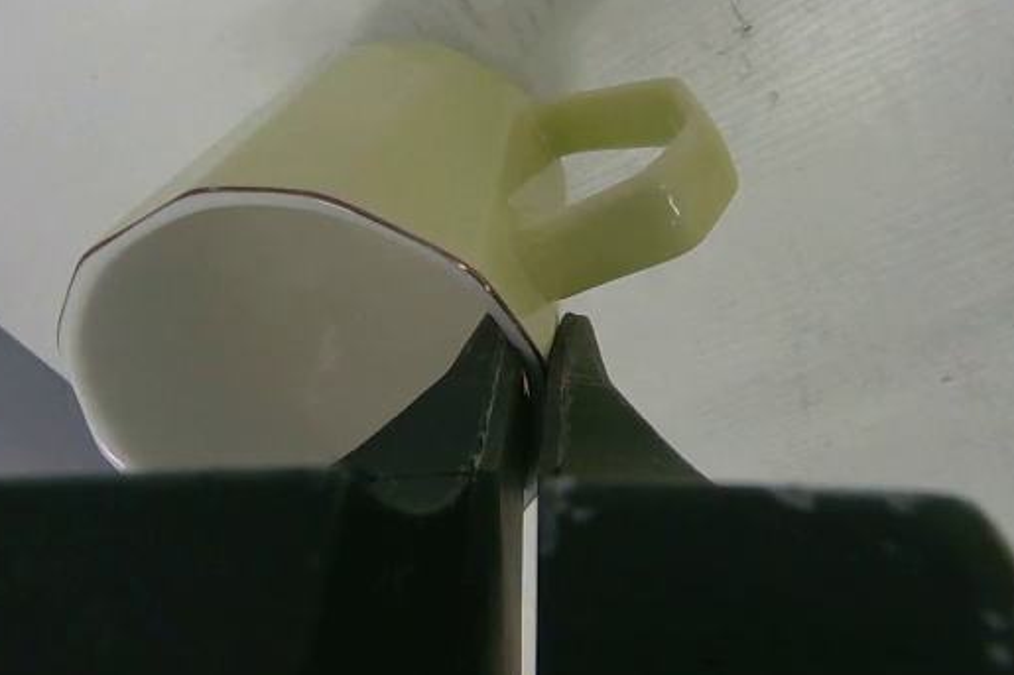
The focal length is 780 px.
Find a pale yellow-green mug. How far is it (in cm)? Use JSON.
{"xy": [306, 278], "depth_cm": 16.0}
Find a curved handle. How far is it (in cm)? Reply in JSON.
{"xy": [656, 215], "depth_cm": 11.9}
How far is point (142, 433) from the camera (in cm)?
14.2
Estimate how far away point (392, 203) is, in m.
0.117
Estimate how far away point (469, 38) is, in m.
0.216
